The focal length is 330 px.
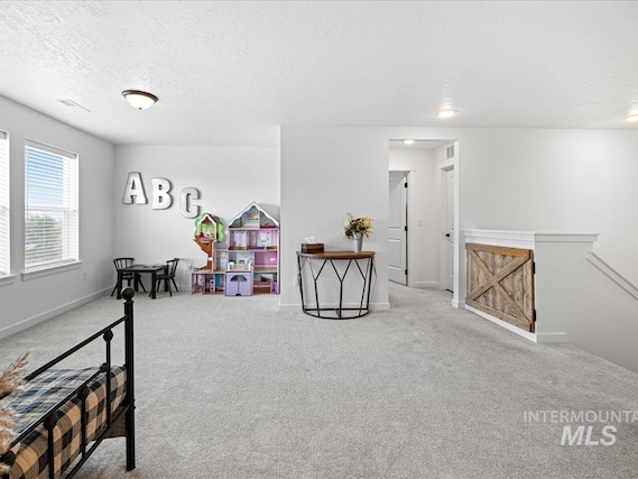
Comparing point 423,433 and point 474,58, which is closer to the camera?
point 423,433

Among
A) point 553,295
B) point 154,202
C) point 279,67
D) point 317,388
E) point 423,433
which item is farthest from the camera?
point 154,202

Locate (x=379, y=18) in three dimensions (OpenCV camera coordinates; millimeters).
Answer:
(386, -1425, 2124)

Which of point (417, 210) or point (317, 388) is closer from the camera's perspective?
point (317, 388)

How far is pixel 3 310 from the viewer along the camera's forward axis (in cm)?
323

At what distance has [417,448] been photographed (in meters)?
1.73

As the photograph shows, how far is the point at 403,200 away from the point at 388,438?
4.96 m

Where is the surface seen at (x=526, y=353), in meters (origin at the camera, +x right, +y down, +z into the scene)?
(1.88, 1.04, 3.06)

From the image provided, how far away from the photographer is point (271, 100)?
3.48 m

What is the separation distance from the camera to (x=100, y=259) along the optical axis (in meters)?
5.06

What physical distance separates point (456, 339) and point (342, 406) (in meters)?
1.80

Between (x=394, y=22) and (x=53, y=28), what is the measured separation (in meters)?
2.28

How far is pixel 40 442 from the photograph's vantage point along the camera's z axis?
99 cm

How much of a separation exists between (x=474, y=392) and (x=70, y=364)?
3128 millimetres

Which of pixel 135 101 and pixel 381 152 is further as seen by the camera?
pixel 381 152

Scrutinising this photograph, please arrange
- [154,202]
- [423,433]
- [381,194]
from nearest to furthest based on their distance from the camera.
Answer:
[423,433] → [381,194] → [154,202]

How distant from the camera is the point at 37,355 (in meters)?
2.77

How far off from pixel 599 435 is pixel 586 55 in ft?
8.88

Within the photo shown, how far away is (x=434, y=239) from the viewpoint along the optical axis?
6.11m

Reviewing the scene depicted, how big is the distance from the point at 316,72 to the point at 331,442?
277 centimetres

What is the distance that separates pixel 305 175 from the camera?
14.4 ft

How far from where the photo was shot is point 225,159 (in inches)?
222

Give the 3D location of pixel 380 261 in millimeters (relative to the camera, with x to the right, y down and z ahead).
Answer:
(826, 304, 4463)
